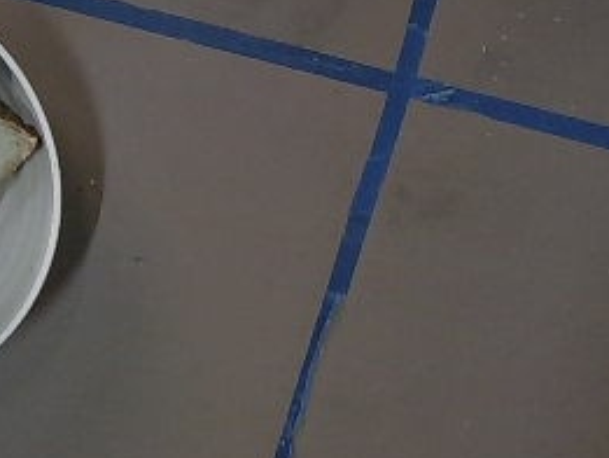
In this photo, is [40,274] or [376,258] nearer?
[40,274]

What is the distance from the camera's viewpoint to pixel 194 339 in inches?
20.09

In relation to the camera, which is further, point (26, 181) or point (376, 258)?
point (376, 258)

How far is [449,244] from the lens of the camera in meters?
0.503

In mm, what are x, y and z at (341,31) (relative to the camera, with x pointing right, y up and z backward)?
(17, 87, -470)

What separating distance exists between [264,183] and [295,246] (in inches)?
1.30

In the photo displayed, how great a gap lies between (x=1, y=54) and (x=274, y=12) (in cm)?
11.9

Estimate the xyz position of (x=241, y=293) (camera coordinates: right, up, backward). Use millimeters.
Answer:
(-29, -29, -505)

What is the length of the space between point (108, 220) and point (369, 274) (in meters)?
0.122

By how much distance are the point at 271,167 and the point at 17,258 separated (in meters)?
0.121

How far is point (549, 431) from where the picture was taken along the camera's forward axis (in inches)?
21.03

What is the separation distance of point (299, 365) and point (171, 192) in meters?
0.102

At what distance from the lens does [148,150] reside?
481mm

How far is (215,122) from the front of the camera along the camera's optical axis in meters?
0.479

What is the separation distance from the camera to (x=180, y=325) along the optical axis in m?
0.508

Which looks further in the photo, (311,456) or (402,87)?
(311,456)

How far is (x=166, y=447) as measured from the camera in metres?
0.526

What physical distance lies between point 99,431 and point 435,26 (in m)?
0.245

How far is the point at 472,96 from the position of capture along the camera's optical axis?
48.3 centimetres

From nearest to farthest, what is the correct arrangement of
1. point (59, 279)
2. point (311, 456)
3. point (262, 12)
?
point (262, 12) → point (59, 279) → point (311, 456)

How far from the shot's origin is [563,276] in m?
0.511

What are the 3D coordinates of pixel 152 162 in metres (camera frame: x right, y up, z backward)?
(-0.068, 0.030, -0.483)

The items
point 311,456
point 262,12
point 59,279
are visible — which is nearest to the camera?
point 262,12
